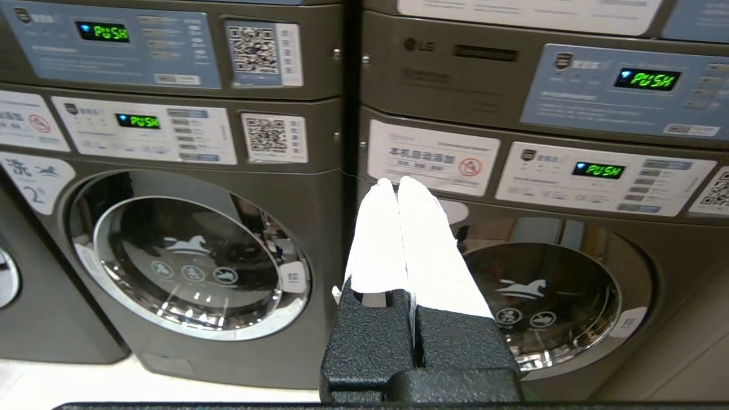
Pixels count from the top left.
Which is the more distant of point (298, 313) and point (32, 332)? point (32, 332)
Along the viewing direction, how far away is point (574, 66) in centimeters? 46.1 cm
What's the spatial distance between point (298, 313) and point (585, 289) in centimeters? 65.6 cm
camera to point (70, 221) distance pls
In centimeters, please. 79.3 cm
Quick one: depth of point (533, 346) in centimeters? 88.0 cm
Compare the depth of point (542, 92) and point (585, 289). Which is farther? point (585, 289)
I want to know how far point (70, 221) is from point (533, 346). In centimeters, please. 108.2 cm
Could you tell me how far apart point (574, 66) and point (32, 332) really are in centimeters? 154.9 cm
